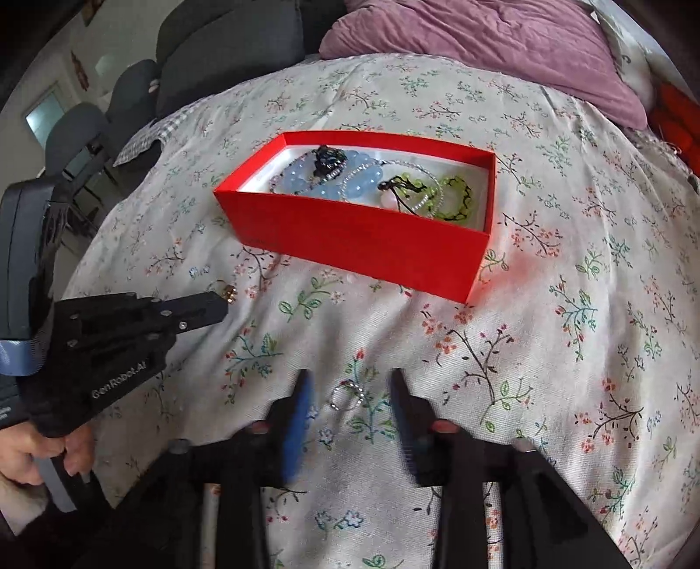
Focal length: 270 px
I'd like to know the distance between pixel (253, 292) and pixel (253, 482). Use cm.
=> 14.3cm
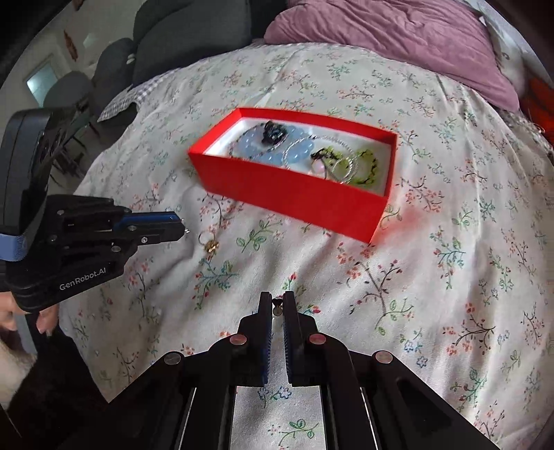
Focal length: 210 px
I'd like to know the distance between pixel (451, 172) and pixel (420, 373). Use cm.
=> 22.6cm
